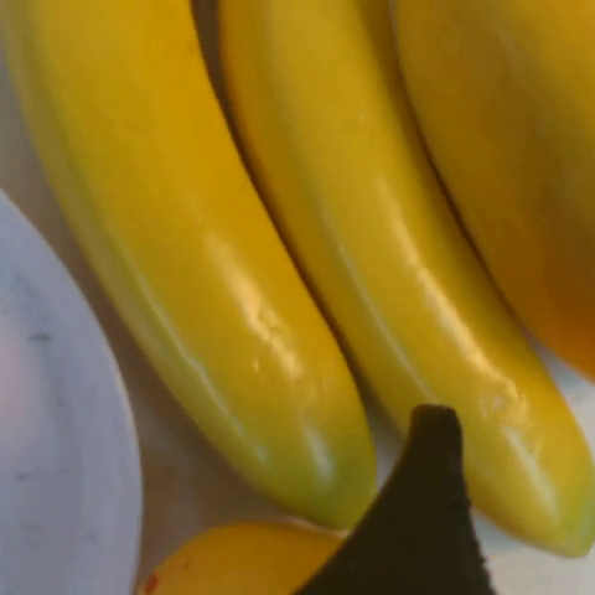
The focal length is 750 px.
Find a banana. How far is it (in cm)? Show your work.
Location: (342, 170)
Endpoints: (327, 312), (470, 247)
Size in pixels = √((470 - 327)² + (312 - 247)²) = 157 px
True size ≈ 3.4 cm
Distance = focal length × true size / size in pixels = 750 × 3.4 / 157 = 16.2 cm
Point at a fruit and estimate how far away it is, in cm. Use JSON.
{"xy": [593, 155], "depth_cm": 13.7}
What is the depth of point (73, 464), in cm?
16.7
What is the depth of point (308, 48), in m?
0.148
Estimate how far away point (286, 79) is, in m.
0.148
